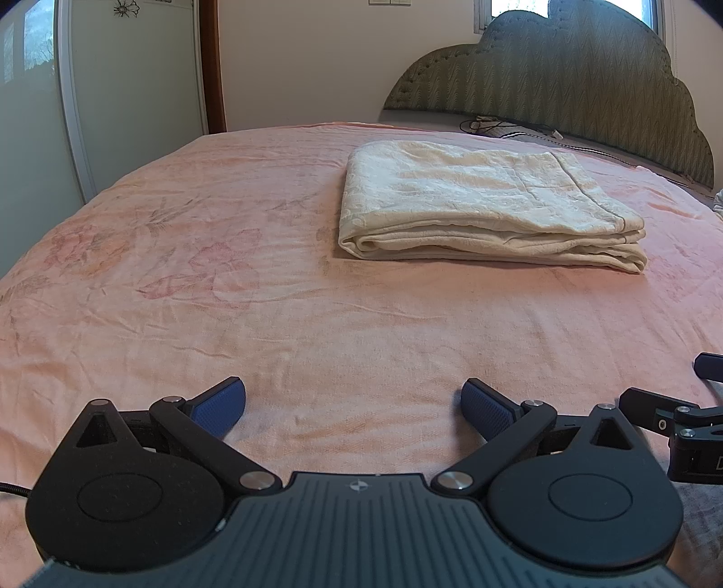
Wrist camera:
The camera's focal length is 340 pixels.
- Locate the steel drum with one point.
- Not in this picture.
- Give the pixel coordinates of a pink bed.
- 226,294
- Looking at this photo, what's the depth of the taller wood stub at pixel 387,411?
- No taller wood stub visible.
